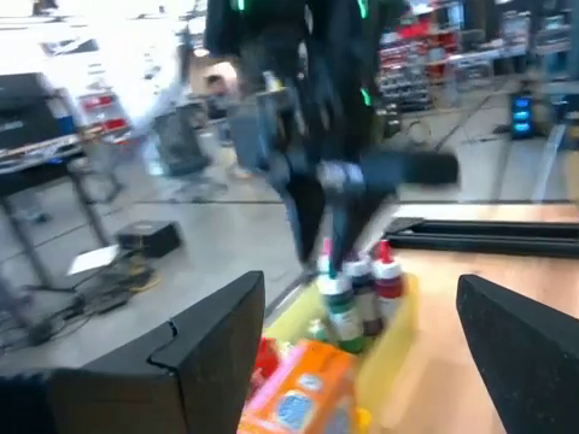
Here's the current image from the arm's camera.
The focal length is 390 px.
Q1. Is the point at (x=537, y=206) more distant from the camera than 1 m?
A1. no

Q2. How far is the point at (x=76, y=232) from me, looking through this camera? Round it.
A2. 4.1 m

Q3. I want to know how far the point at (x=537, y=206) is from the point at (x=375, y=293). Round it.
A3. 0.4 m

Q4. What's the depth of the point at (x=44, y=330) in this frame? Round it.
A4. 2.6 m

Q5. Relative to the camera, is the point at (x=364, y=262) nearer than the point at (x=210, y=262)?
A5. yes

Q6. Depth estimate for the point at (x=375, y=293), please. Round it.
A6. 0.4 m

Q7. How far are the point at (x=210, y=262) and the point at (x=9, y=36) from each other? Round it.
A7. 3.4 m

